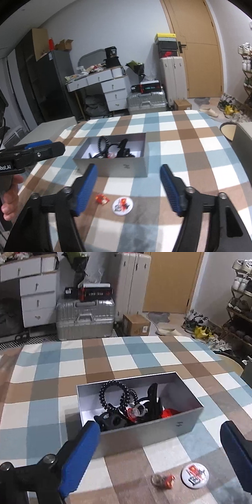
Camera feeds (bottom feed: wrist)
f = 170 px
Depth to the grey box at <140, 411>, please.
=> 0.27 m.
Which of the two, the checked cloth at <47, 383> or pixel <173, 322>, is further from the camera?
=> Pixel <173, 322>.
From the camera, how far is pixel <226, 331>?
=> 1.47 m.
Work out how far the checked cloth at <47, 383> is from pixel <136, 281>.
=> 1.36 m.
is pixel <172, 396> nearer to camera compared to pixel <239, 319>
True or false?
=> True.
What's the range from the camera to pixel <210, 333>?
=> 1.49 m.
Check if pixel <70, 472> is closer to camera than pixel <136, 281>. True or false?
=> True.
